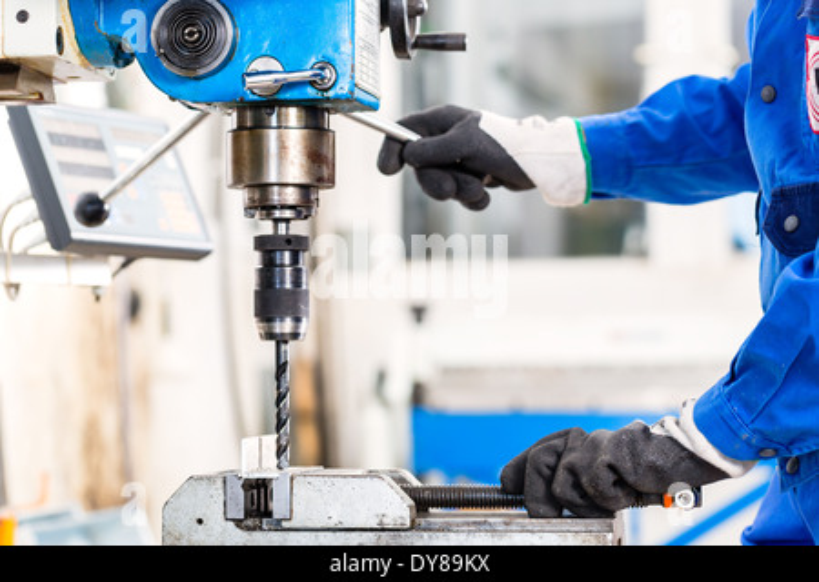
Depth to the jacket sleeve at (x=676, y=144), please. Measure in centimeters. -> 165.4 centimeters or so.
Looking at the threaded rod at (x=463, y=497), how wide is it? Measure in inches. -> It's about 0.7 inches across.
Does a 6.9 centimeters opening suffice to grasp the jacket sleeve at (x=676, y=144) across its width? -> no
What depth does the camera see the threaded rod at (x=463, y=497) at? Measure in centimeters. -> Estimated at 137.2 centimeters.
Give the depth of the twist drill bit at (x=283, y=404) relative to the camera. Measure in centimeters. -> Close to 138.5 centimeters.
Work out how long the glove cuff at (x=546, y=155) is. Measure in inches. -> About 4.9 inches.
